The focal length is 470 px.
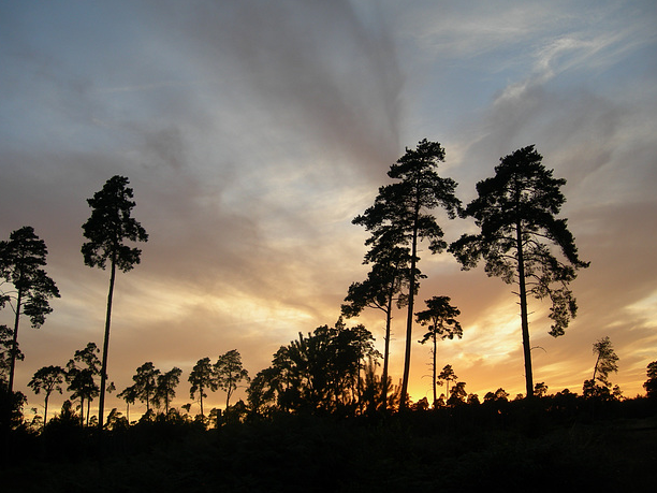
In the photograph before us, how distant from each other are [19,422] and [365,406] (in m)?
35.4

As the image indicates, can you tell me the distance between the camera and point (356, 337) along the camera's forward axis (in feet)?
129

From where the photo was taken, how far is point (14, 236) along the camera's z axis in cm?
3542

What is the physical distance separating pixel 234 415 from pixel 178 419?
24.9m

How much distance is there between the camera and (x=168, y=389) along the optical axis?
74.8 meters

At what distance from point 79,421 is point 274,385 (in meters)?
29.8

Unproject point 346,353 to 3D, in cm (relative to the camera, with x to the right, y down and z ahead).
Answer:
(117, 704, 3054)

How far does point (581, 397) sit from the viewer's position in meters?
51.5

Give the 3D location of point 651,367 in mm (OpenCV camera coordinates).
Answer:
(45854, 17239, 66303)

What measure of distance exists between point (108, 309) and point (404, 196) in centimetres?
1880

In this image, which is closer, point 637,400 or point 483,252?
point 483,252

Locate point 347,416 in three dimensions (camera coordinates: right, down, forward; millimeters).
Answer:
(801, 7198, 19776)

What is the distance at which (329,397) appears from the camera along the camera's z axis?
20.8m

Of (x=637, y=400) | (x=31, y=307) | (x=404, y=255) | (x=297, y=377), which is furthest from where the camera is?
(x=637, y=400)

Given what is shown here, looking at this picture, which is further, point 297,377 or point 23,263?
point 23,263

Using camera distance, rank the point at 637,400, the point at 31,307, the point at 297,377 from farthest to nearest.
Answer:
1. the point at 637,400
2. the point at 31,307
3. the point at 297,377

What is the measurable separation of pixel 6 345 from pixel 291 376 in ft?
121

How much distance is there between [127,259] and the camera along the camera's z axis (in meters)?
28.9

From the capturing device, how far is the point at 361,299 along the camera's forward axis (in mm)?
28195

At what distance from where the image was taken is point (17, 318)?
34.8m

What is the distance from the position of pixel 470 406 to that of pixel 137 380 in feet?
168

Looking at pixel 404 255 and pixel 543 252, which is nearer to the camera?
pixel 543 252

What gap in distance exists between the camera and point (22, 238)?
35451 mm
